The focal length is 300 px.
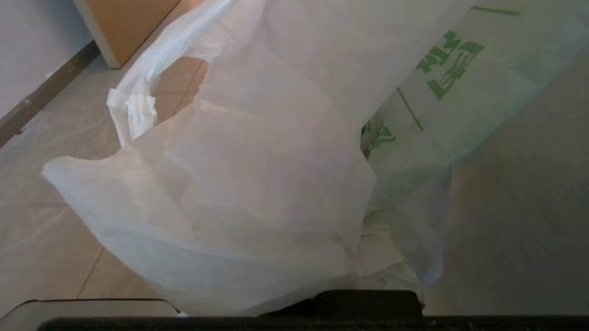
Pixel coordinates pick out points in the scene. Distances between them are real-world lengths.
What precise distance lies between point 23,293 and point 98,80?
3.439 ft

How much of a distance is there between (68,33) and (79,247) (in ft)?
3.843

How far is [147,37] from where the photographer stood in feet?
5.593

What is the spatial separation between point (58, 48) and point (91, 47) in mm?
209

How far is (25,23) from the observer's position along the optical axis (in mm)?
1222

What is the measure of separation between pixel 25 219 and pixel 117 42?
964mm

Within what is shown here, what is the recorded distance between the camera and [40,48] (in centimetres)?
128.5

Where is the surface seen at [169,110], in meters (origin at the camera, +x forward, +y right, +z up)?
(1.210, -0.512, 0.225)

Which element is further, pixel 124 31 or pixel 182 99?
pixel 124 31

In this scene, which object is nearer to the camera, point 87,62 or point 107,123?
point 107,123

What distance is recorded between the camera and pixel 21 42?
120.4 centimetres

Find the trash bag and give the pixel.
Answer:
[258, 184]

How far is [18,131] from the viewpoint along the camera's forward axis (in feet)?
3.848

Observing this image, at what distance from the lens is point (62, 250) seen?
80.9cm

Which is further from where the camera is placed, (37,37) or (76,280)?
(37,37)

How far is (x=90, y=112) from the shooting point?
1.251 m

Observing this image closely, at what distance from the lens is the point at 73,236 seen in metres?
0.838

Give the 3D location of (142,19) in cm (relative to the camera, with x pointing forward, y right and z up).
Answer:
(167.8, -86.2, 82.7)
